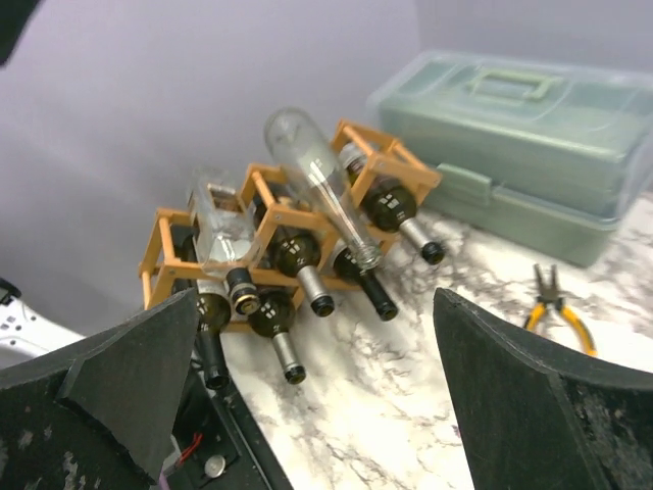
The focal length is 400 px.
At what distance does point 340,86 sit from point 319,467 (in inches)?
26.82

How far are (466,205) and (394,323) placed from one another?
231 mm

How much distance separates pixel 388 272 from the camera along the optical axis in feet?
2.29

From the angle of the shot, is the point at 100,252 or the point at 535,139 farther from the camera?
the point at 100,252

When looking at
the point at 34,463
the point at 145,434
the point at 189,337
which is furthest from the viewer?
the point at 189,337

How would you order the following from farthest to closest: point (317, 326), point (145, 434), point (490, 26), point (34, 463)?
point (490, 26)
point (317, 326)
point (145, 434)
point (34, 463)

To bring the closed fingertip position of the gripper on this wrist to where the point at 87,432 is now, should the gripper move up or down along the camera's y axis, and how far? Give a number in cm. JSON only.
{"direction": "down", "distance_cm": 1.9}

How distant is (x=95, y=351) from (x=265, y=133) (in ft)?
1.88

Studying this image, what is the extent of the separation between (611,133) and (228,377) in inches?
21.68

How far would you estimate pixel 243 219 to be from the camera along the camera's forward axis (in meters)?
0.53

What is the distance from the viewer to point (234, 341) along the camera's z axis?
0.69 m

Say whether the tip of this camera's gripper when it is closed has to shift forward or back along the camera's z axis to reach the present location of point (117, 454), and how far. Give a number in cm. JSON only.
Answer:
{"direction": "back", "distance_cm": 5.5}

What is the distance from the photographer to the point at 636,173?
48.3cm

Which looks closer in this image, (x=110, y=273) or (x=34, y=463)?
(x=34, y=463)

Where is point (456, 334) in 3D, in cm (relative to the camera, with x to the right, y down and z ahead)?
(3.8, 2.6, 12.1)

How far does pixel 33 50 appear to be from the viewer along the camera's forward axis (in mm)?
515

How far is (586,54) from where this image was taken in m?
0.61

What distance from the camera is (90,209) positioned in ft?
2.14

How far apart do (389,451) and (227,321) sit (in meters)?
0.27

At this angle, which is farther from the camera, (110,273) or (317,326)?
(110,273)

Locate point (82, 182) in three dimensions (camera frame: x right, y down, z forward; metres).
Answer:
(-0.390, -0.104, 0.624)

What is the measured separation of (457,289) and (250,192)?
1.174 feet

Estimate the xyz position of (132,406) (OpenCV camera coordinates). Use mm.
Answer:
(-50, 40, 100)

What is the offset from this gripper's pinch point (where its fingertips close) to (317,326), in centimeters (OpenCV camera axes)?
(-1.4, 11.0, 51.5)

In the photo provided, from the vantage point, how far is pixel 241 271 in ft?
1.54

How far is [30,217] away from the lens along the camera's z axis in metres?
0.61

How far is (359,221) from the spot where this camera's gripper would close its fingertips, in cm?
34.5
